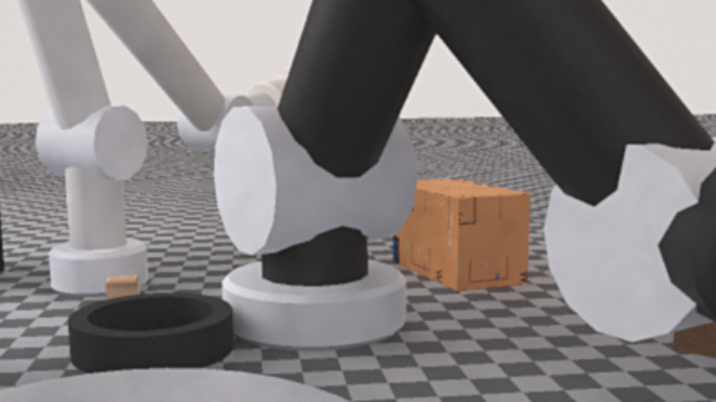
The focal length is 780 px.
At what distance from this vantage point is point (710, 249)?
12.93 inches

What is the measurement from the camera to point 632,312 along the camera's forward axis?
370 millimetres

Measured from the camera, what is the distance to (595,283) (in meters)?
0.39

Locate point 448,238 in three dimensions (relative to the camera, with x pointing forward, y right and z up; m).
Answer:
(0.625, 0.072, -0.030)

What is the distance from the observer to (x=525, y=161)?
1770 mm

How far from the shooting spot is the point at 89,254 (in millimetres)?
599

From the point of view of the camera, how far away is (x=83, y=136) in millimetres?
587

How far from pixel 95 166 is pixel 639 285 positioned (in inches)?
15.98

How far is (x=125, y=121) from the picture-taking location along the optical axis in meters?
0.61

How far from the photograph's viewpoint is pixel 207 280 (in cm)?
66.0

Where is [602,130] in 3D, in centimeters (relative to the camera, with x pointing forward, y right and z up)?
(36.7, 11.4, 3.2)

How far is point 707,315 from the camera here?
0.34 m

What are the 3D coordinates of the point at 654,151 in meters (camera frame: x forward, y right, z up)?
(0.356, 0.133, 0.022)
